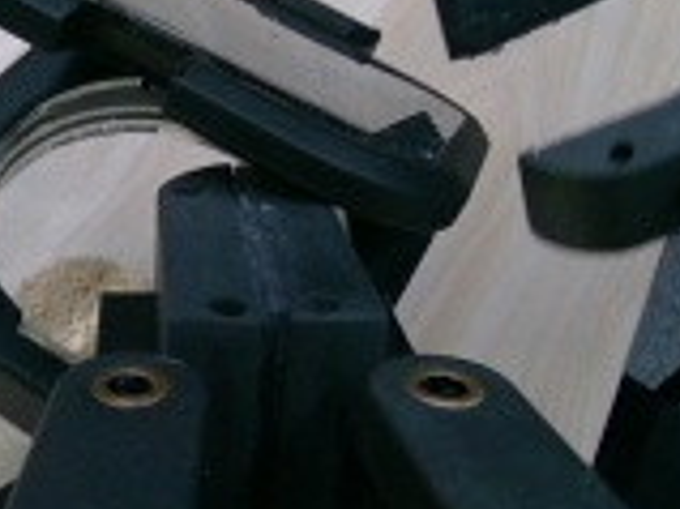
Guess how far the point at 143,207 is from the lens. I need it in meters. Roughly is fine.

0.24

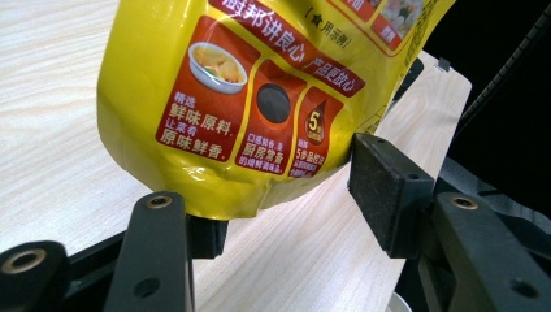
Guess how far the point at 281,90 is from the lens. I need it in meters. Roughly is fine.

0.08

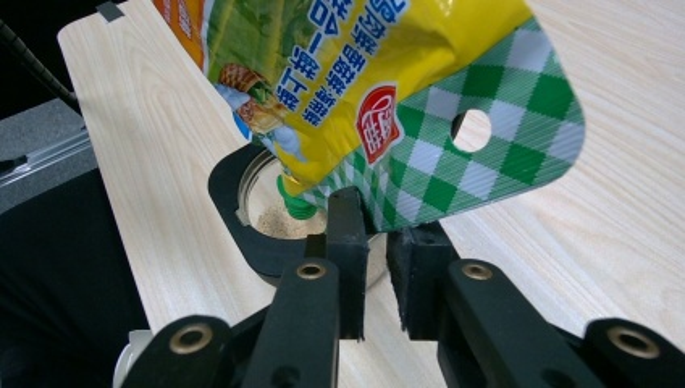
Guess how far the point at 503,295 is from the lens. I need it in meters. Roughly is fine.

0.06

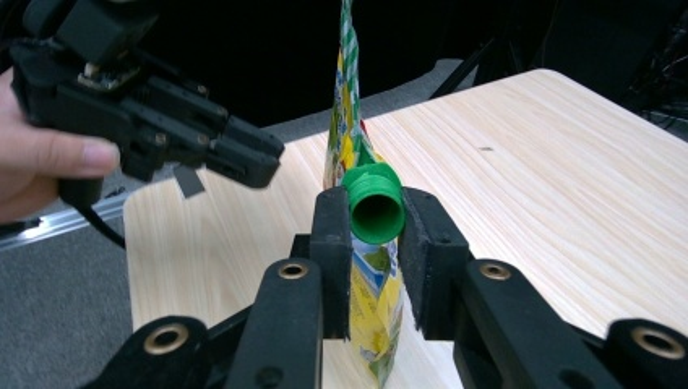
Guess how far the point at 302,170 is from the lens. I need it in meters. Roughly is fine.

0.38

